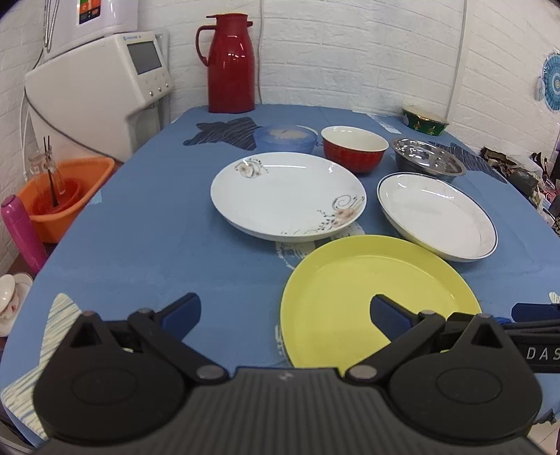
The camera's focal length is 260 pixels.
Operator: Does the spot at pixel x=228, y=153 lie beyond 90 centimeters of the camera?
Robot: no
Operator: Does the spot at pixel x=409, y=419 lie beyond 9 centimeters of the camera?
Robot: no
Operator: Does the spot at pixel x=162, y=216 lie beyond 20 centimeters of the camera?
Robot: yes
Operator: Does the spot at pixel x=196, y=171 lie beyond 90 centimeters of the camera?
Robot: no
Operator: Does the spot at pixel x=329, y=134 lie beyond 20 centimeters of the camera?
Robot: yes
Operator: Does the spot at pixel x=378, y=288 lie beyond 41 centimeters of the camera?
Robot: no
Operator: Not the pixel distance, the real one: how far is the spot at pixel x=378, y=288 from the spot at pixel x=162, y=216?
Robot: Just about 25.4 centimeters.
Operator: Not the pixel distance, the real one: how far is the spot at pixel x=329, y=134 from the spot at pixel x=196, y=171?
Robot: They're about 22.2 centimeters apart.
